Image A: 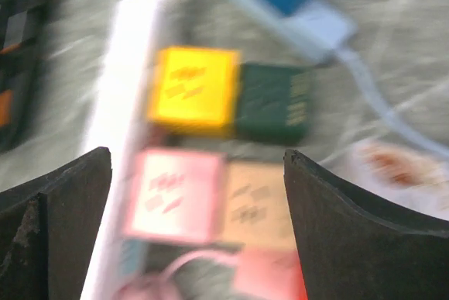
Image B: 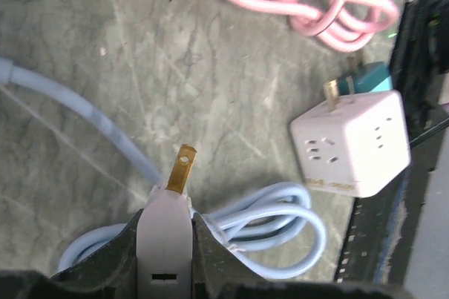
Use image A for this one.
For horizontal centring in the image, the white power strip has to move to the right.
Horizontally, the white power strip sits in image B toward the right.
